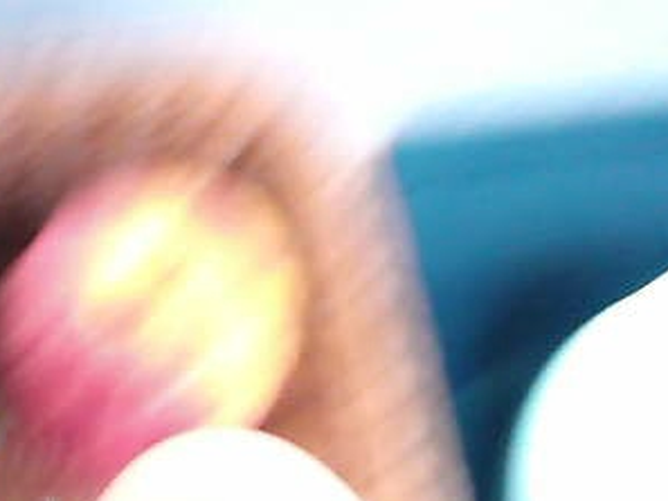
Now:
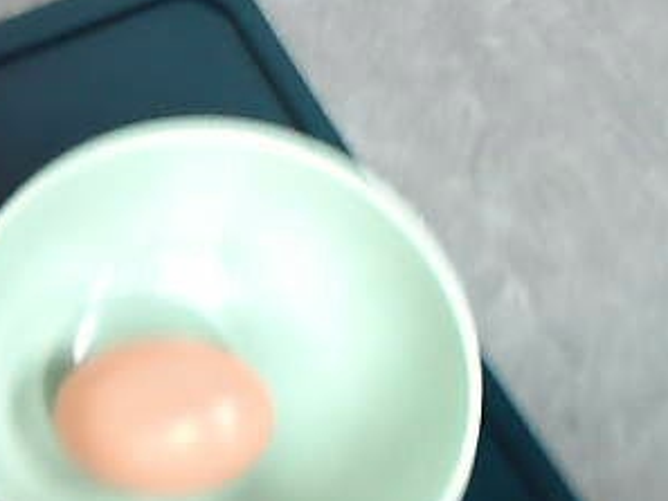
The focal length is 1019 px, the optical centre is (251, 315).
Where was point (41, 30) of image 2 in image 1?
[603, 133]
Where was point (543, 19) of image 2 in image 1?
out of view
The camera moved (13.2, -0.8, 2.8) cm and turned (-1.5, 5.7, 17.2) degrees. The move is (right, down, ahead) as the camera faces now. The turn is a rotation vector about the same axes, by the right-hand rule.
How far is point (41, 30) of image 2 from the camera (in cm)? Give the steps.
Match in image 1: (603, 133)
Lens distortion: small
Corrected for the turn = (603, 133) rotated by (1.5, -5.7, -17.2) degrees = (425, 31)
Parallax in x = 425 - 41 = 384 px
Pixels from centre = 425 - 251 = 174 px
Depth = (focal length * move right - pixels from centre * move ahead) / parallax = (1019 * 13.2 - 174 * 2.8) / 384 = (13450.8 - 487.2) / 384 = 12963.6 / 384 = 33.8 cm
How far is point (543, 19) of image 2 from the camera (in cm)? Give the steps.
Match in image 1: out of view, so can't triangulate
Depth by eye: about 38.7 cm
